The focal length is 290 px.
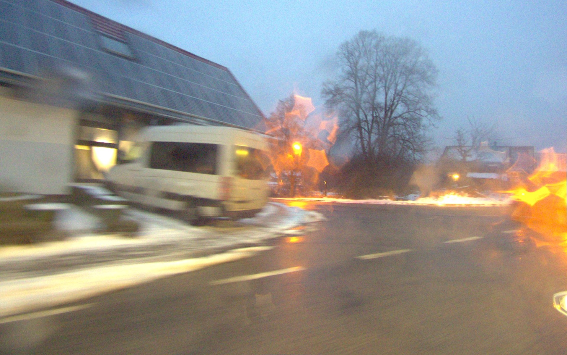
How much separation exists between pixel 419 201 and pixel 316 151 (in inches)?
738

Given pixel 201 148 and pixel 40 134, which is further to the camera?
pixel 40 134

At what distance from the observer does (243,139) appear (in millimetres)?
7569

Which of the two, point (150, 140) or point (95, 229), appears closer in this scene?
point (95, 229)

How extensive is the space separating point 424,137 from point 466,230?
33.5 m

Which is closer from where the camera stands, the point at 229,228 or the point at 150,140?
the point at 229,228

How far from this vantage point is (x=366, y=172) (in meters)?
29.6

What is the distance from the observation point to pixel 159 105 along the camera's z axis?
11.4 m

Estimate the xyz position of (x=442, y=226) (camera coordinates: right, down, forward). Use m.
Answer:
(4.98, 1.43, 9.23)

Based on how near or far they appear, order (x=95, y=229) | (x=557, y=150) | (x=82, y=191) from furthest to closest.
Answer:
(x=557, y=150), (x=82, y=191), (x=95, y=229)

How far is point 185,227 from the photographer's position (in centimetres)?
722

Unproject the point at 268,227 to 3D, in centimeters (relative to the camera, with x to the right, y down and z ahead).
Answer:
(-48, 131, 822)

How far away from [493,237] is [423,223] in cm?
285

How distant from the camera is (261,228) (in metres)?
8.04

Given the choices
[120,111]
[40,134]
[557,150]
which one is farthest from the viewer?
[557,150]

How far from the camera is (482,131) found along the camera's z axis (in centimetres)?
3181

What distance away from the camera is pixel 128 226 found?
5761mm

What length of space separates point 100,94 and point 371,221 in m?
10.2

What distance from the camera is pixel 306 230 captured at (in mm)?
8449

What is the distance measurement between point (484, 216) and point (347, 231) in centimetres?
680

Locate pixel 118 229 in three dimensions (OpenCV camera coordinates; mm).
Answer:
(-3320, 945, 5778)

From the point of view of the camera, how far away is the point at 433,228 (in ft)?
29.5

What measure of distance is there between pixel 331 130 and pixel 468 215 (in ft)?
113
